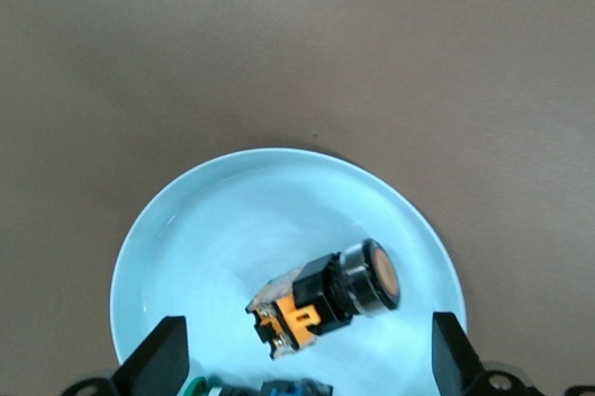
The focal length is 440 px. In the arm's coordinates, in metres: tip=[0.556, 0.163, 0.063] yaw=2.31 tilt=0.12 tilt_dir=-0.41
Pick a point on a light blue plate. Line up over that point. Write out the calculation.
Light blue plate: pixel (243, 218)
Going straight down, the gripper lands at: (324, 286)
Gap right in the image ≈ -0.049 m
Gap up in the image ≈ 0.022 m
Image right, in the arm's axes = (cos(yaw), sin(yaw)) = (cos(2.31), sin(2.31)) = (-0.674, 0.739)
Image up, in the arm's axes = (-sin(yaw), cos(yaw)) = (-0.739, -0.674)
Move = gap right · image right + gap up · image up = -0.049 · (-0.674, 0.739) + 0.022 · (-0.739, -0.674) = (0.017, -0.051) m
New position = tip + move = (0.556, 0.163) + (0.017, -0.051) = (0.573, 0.112) m
Distance to move = √(0.017² + (-0.051)²) = 0.054 m
Already lined up (within 0.02 m)? 0.054 ≥ 0.02, so no
